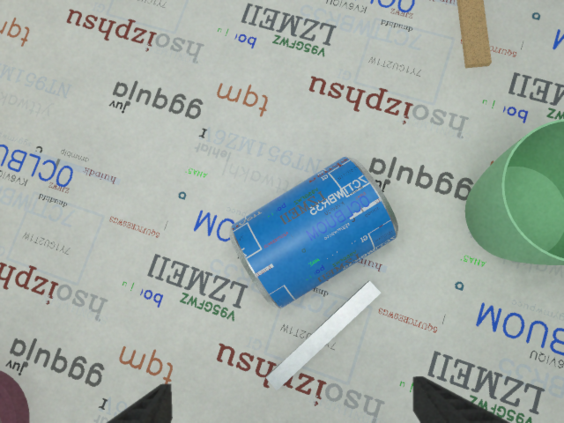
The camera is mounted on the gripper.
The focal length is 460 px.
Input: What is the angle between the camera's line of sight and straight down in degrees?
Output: 10°
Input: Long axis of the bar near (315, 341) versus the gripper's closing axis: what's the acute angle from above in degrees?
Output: 41°
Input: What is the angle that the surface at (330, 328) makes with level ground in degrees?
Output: 0°
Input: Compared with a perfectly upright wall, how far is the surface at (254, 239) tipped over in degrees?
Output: 68°
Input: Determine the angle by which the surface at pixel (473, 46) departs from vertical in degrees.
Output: 90°
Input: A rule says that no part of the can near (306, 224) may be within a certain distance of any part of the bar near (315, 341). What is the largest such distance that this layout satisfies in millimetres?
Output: 23 mm
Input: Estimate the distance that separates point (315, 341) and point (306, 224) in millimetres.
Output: 106 mm
